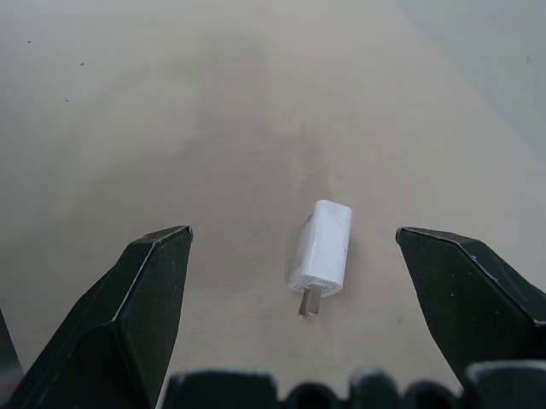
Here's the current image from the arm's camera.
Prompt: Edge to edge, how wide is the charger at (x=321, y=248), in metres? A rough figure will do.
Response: 0.03 metres.

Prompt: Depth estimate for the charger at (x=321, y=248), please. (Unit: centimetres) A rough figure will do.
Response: 16 centimetres.

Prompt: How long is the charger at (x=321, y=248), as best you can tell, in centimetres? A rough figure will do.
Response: 6 centimetres.

